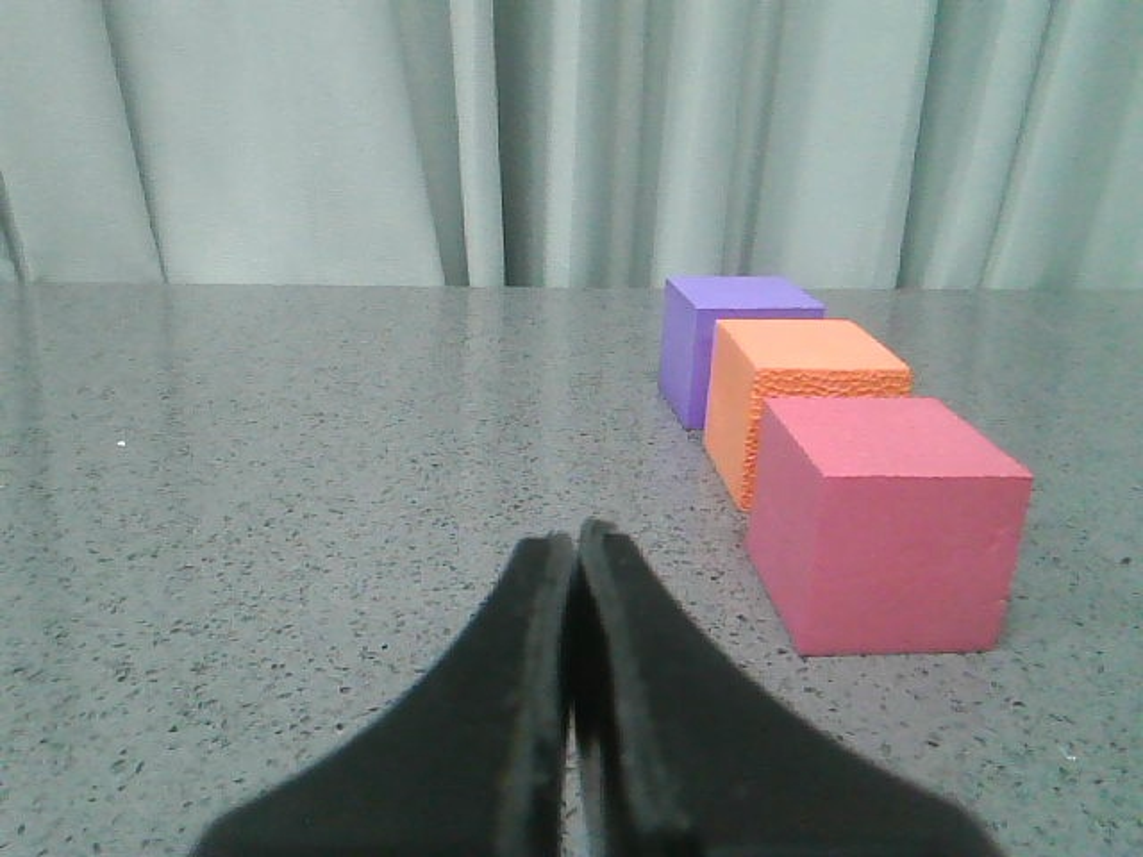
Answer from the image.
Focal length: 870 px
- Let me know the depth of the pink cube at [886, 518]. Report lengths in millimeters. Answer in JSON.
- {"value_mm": 242}
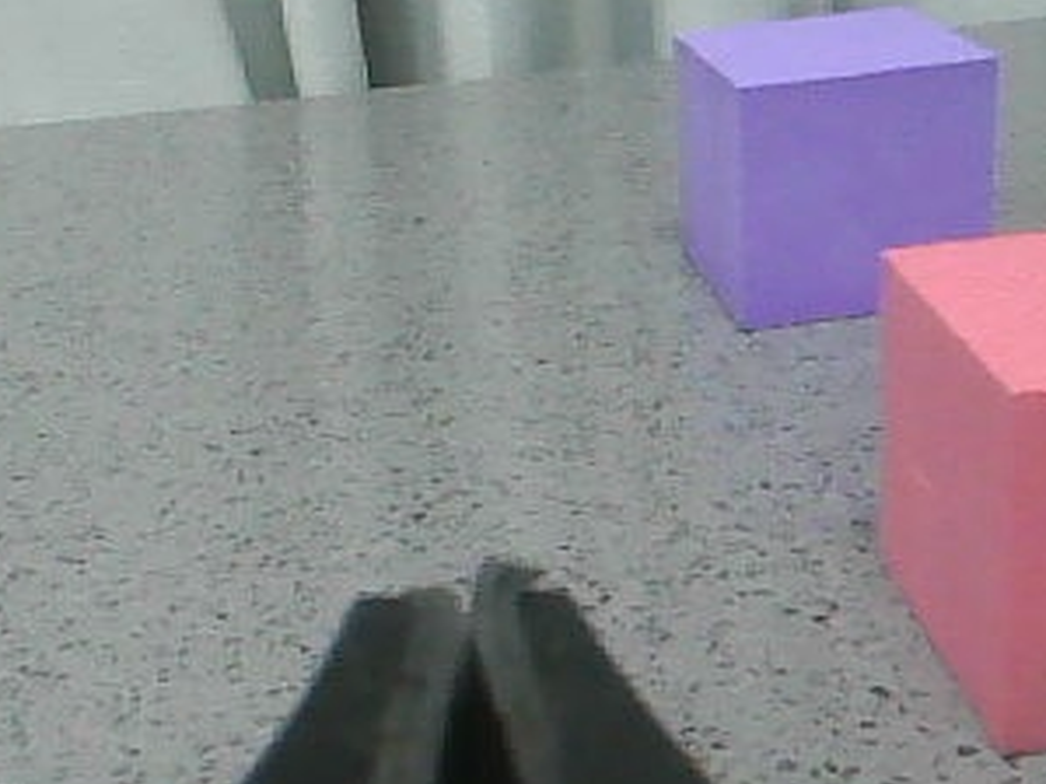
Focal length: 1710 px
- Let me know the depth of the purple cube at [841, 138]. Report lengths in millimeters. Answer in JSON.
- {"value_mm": 390}
